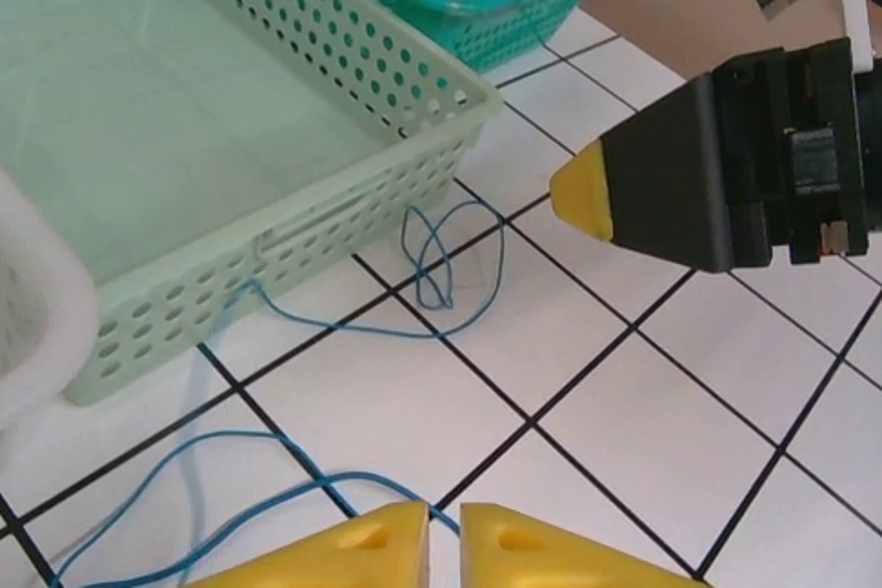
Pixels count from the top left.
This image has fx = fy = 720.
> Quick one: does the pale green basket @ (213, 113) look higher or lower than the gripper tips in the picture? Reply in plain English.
In the picture, the pale green basket @ (213, 113) appears higher than the gripper tips.
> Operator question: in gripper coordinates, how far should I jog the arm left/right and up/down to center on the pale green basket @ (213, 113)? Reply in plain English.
Shift 139 millimeters to the left and 36 millimeters down.
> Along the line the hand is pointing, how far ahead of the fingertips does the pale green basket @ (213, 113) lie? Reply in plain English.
It's 368 millimeters.
